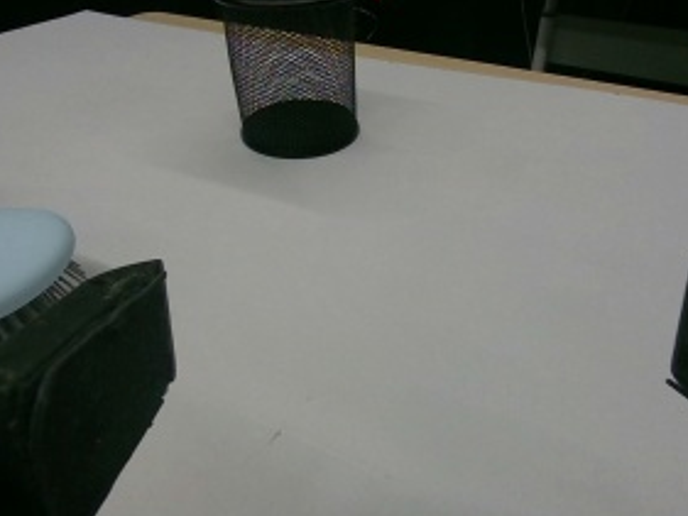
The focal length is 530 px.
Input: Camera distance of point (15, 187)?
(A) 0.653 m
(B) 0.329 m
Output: B
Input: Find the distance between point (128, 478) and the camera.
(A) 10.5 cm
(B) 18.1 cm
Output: B
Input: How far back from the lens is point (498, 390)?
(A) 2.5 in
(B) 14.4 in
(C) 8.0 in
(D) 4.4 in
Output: C
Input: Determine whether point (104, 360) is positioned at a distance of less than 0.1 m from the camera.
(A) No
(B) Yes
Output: B
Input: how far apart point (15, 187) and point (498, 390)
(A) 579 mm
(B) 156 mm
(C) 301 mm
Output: C
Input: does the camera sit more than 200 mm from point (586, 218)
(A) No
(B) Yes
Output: B
